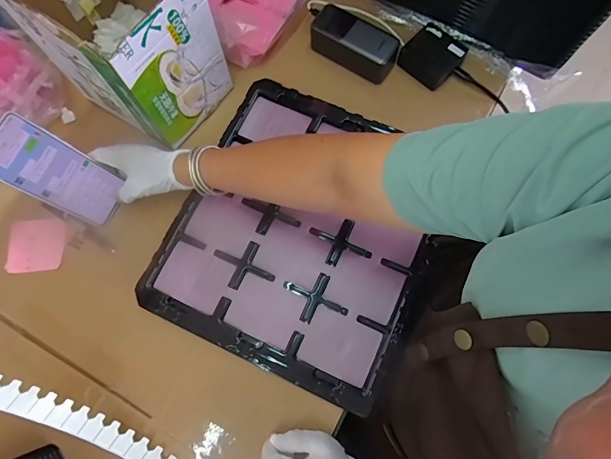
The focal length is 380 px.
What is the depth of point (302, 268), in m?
0.511
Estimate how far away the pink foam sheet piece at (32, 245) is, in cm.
54.1
